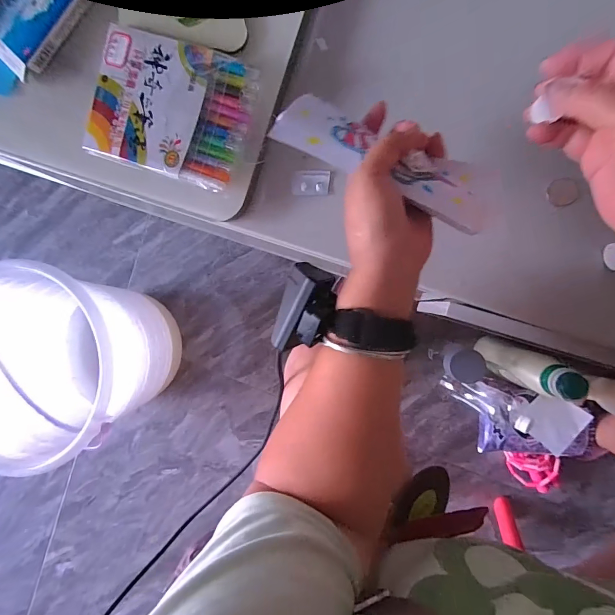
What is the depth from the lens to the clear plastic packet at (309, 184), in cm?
35.2
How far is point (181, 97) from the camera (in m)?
0.330
